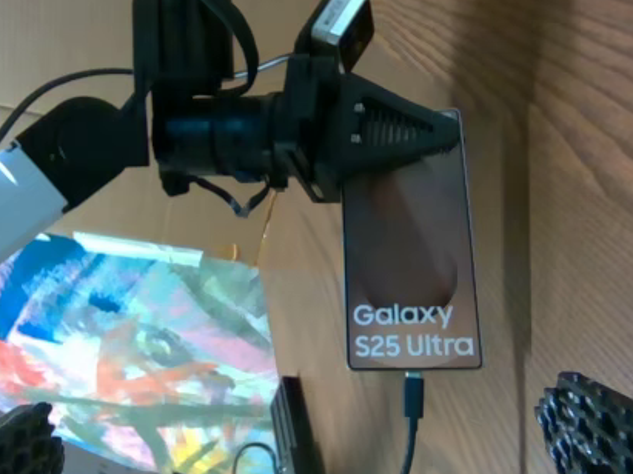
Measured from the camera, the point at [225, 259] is 96 centimeters away.
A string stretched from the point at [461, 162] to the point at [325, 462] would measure 35 centimeters.
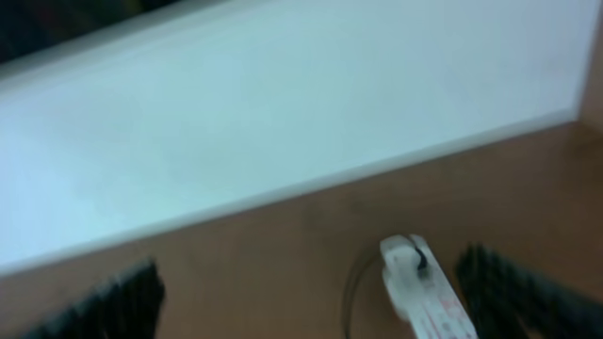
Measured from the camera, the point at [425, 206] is 52 centimeters away.
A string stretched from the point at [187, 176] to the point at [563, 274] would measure 61 centimeters.
